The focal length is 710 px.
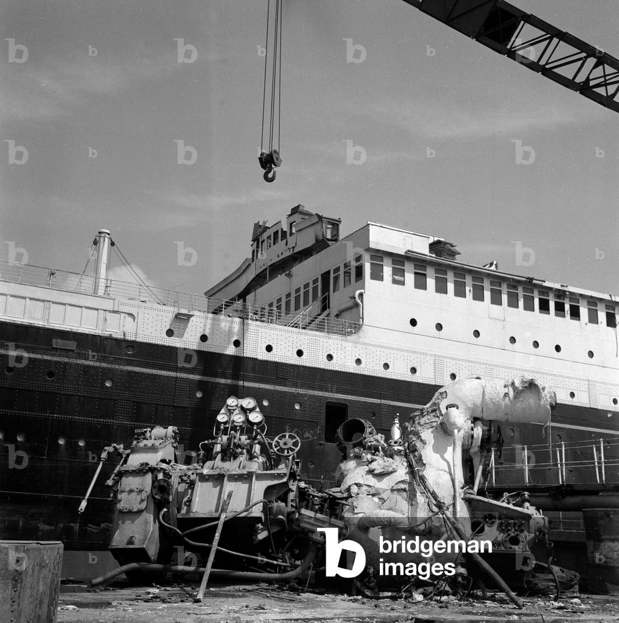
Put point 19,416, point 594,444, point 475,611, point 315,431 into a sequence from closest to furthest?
point 475,611
point 19,416
point 315,431
point 594,444

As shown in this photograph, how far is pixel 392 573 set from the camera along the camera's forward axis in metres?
12.9

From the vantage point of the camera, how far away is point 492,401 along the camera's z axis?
50.3 ft

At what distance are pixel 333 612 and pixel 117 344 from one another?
12047 millimetres

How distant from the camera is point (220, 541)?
546 inches

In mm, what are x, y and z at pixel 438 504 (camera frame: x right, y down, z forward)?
(2463, 3683, 13633)

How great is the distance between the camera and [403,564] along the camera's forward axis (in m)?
13.0

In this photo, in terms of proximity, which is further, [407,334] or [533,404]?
[407,334]

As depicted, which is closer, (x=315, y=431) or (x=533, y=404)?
(x=533, y=404)

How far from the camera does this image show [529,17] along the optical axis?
22562 millimetres

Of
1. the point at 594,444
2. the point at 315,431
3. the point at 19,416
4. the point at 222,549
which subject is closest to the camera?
the point at 222,549

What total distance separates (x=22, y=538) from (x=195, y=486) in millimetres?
6300

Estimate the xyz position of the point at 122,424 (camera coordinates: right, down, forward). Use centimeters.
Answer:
(-513, 311, 1959)

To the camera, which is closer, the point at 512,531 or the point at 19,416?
the point at 512,531

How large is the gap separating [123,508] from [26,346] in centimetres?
729

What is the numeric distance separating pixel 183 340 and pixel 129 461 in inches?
284

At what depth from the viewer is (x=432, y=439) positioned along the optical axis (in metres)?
14.8

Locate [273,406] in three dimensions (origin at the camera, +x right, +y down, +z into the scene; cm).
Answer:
(-110, 290, 2178)

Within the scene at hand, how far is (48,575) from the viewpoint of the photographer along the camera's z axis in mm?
5613

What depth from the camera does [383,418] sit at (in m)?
23.3

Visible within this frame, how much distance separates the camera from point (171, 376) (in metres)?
20.6

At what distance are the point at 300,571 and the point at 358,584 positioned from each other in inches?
45.0

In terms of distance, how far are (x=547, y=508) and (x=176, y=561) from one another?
1021 cm
